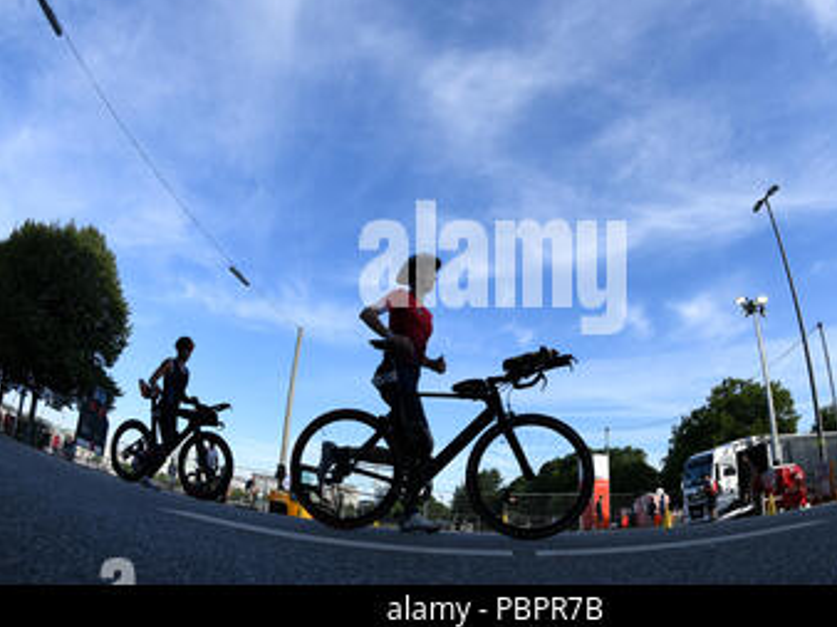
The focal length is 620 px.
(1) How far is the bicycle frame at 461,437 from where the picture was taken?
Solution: About 413 centimeters.
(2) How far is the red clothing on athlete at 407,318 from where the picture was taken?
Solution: About 336 centimeters.
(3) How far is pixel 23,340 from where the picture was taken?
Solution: About 324 centimeters.
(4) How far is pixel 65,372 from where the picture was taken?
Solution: About 340 centimeters.
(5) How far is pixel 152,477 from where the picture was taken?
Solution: About 342 centimeters.
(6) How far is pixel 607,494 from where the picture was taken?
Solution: About 380 centimeters.
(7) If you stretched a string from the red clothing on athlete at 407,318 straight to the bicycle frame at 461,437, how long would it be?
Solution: roughly 115 centimeters
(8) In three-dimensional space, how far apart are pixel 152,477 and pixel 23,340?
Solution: About 97 centimeters apart.
